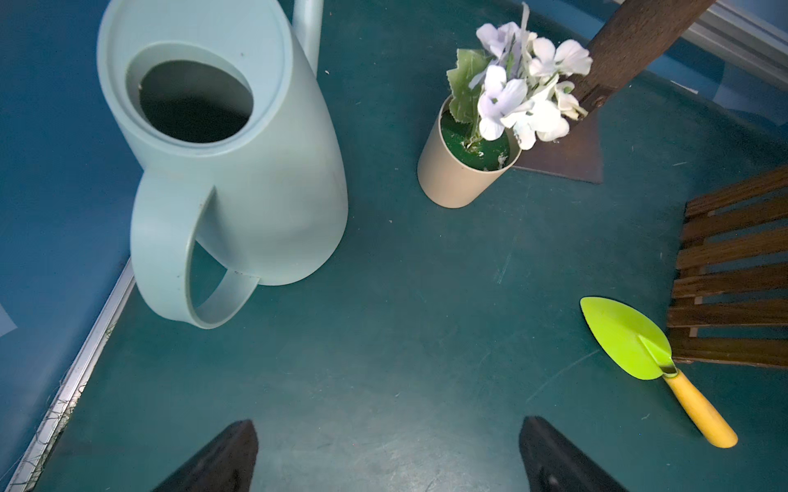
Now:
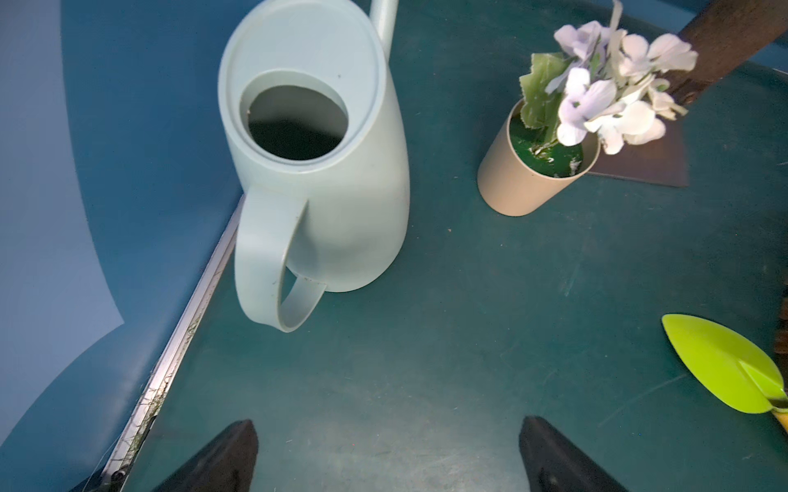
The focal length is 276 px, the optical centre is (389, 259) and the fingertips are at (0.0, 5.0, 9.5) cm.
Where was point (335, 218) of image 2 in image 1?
[252, 206]
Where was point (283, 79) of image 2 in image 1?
[178, 53]
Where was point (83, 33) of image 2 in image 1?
out of view
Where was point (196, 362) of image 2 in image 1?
[113, 368]
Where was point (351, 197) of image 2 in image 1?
[264, 185]
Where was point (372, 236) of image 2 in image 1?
[300, 226]
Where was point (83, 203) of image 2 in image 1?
out of view
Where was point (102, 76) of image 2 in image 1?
out of view
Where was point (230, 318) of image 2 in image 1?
[153, 317]
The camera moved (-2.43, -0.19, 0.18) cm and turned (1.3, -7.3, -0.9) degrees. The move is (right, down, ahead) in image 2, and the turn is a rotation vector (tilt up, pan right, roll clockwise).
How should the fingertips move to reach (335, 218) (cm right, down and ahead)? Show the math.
In image 1: (252, 206)
Lens distortion: small
With the camera's turn undone = (252, 206) rotated by (-1.3, 7.3, 0.9) degrees = (295, 213)
Disparity in x = 295 - 335 = -40 px
Pixels from centre = 295 - 389 = -94 px
Depth = (focal length × move right - pixels from centre × move ahead) / disparity = (276 × (-2.43) - (-94) × 0.18) / (-40) = (-670.68 - (-16.92)) / (-40) = -653.76 / (-40) = 16.3 cm
Right of the camera = (x - centre x) × depth / focal length = (335 - 389) × 16.3 / 276 = -3.2 cm
Down from the camera = (y - centre y) × depth / focal length = (218 - 259) × 16.3 / 276 = -2.4 cm
Offset = (right, down, depth) - fingertips = (-3.2, -2.4, 16.3) - (0.0, 5.0, 9.5) = (-3.2, -7.4, 6.8) cm
Is that point where the fingertips would close? no
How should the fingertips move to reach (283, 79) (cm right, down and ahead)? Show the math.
In image 1: (178, 53)
Lens distortion: small
With the camera's turn undone = (178, 53) rotated by (-1.3, 7.3, 0.9) degrees = (235, 76)
Disparity in x = 235 - 283 = -48 px
Pixels from centre = 235 - 389 = -154 px
Depth = (focal length × move right - pixels from centre × move ahead) / disparity = (276 × (-2.43) - (-154) × 0.18) / (-48) = (-670.68 - (-27.72)) / (-48) = -642.96 / (-48) = 13.4 cm
Right of the camera ≈ -5.2 cm
Down from the camera ≈ -8.2 cm
Offset = (right, down, depth) - fingertips = (-5.2, -8.2, 13.4) - (0.0, 5.0, 9.5) = (-5.2, -13.2, 3.9) cm
Is that point where the fingertips would close? no
